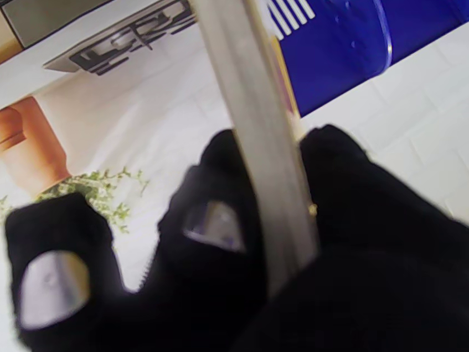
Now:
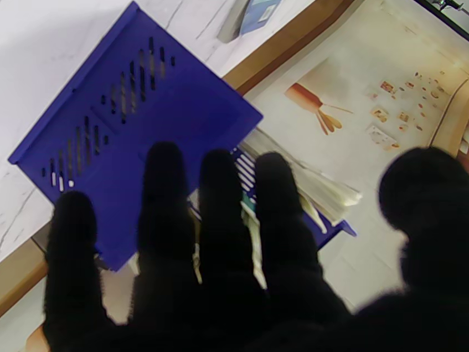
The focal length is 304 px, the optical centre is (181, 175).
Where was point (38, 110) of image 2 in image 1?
out of view
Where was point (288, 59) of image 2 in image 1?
out of view
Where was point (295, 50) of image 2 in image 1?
out of view
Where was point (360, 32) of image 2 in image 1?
out of view
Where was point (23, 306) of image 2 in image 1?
out of view
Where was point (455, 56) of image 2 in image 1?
out of view
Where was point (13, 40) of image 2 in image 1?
out of view
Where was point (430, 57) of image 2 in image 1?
out of view
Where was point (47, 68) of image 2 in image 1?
out of view
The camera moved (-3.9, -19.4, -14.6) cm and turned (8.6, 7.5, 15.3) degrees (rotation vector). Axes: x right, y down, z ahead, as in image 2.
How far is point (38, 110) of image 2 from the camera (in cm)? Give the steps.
Same point in image 1: out of view, so can't triangulate
Estimated depth ≈ 25.6 cm
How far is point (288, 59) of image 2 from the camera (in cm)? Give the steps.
Same point in image 1: out of view, so can't triangulate
Estimated depth ≈ 61.0 cm
